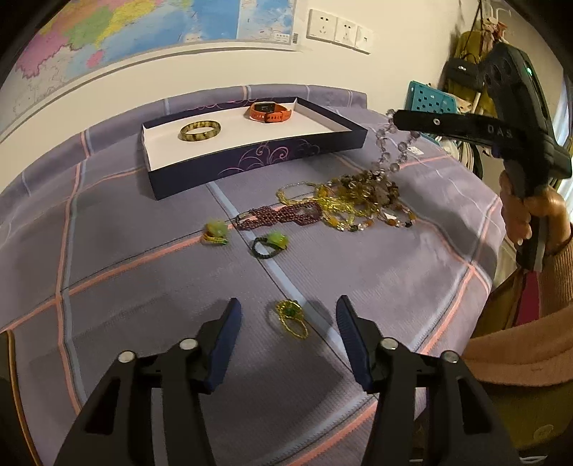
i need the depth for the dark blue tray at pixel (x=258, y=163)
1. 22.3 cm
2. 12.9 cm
1
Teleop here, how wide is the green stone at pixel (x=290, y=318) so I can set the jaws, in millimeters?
14 mm
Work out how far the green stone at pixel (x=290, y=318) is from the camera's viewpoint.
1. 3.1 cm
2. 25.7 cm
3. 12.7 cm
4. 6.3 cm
3
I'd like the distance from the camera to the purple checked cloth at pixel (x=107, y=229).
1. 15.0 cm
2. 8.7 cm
1
